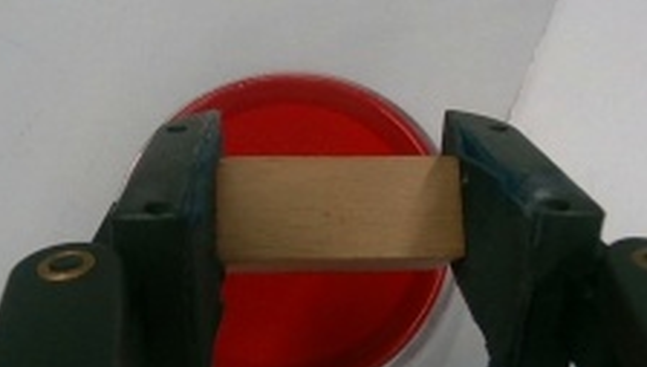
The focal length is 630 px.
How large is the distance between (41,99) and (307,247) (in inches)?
4.31

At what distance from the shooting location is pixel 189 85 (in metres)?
0.170

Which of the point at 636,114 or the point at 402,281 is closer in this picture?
the point at 402,281

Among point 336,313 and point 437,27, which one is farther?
point 437,27

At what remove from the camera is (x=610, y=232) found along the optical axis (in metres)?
0.152

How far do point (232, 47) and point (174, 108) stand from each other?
0.077 ft

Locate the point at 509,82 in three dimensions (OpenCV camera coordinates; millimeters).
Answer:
(49, -26, 167)

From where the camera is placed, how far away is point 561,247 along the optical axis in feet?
0.252

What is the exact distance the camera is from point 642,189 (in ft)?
0.510

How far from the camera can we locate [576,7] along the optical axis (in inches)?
6.85

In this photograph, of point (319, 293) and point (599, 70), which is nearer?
point (319, 293)

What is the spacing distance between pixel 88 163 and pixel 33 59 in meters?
0.038

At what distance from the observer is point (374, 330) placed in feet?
0.434

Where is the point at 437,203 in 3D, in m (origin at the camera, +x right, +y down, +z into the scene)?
(0.018, 0.003, 0.101)

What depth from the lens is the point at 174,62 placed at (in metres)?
0.173

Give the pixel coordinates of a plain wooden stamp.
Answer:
(336, 209)

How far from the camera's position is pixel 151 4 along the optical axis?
18.0 cm

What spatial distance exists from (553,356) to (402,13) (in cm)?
11.7
